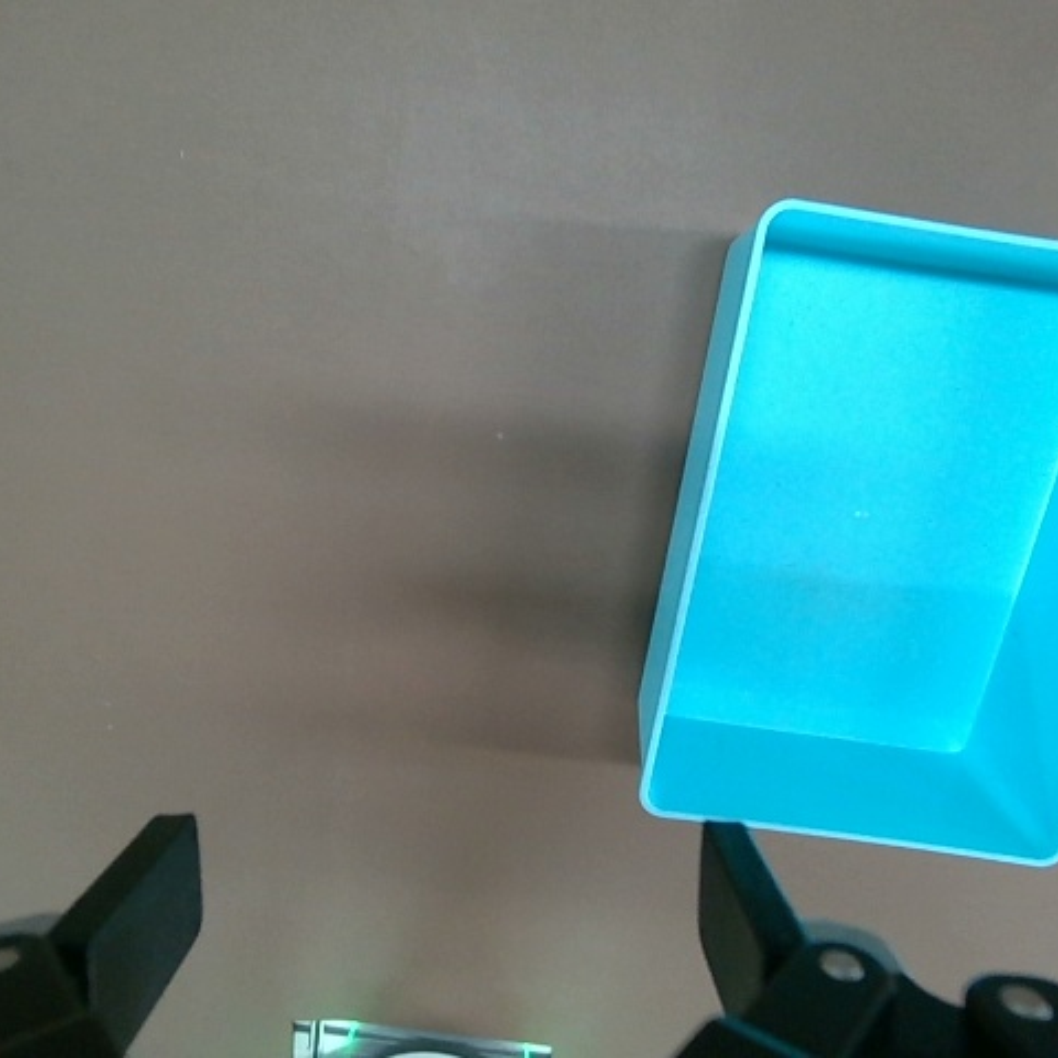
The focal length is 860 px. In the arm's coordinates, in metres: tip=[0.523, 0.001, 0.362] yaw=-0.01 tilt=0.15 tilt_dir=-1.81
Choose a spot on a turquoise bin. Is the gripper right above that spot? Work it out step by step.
Turquoise bin: pixel (953, 457)
Where the gripper would land: (510, 476)
Gap right in the picture: about 0.264 m
Gap up in the picture: about 0.011 m
Picture right, in the arm's axes = (cos(yaw), sin(yaw)) = (cos(-0.01), sin(-0.01)) = (1.000, -0.010)
Picture up, in the arm's axes = (-sin(yaw), cos(yaw)) = (0.010, 1.000)
Move = gap right * picture right + gap up * picture up = 0.264 * (1.000, -0.010) + 0.011 * (0.010, 1.000) = (0.264, 0.008) m
Target = tip + move = (0.523, 0.001) + (0.264, 0.008) = (0.787, 0.009) m
Distance to move = sqrt(0.264^2 + 0.008^2) = 0.264 m
Lined up (within 0.02 m)? 0.264 >= 0.02, so no
